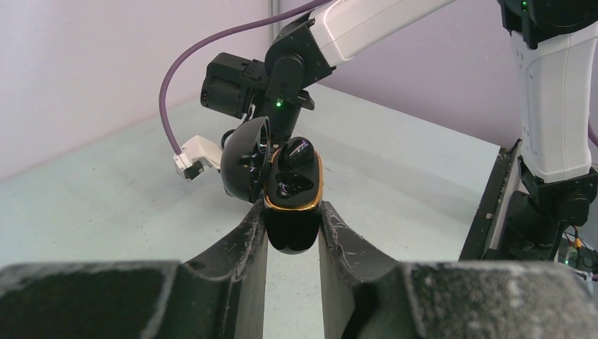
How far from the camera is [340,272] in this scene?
68mm

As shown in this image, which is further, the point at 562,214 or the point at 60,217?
the point at 60,217

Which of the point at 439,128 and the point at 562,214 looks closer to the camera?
the point at 562,214

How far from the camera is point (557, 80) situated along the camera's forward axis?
0.308 metres

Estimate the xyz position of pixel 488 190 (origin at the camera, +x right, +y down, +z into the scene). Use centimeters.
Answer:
(35.8, 3.8, 57.6)

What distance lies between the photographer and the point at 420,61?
744 mm

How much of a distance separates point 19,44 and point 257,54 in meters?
0.574

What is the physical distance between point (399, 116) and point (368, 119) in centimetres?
8.6

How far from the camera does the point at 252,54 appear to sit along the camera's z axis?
3.028ft

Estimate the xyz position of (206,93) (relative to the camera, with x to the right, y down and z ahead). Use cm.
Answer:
(-11.4, -9.2, 36.3)

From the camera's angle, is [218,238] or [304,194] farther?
[218,238]

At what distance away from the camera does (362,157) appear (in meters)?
0.631

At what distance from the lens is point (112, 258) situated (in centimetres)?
42.6

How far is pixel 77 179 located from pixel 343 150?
0.510m

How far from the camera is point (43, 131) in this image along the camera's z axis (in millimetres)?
561

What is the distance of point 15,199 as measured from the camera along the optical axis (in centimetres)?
50.1

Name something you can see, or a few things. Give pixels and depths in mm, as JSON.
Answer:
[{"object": "black charging case", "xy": [293, 187], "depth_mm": 117}]

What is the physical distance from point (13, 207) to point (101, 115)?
23.5 centimetres
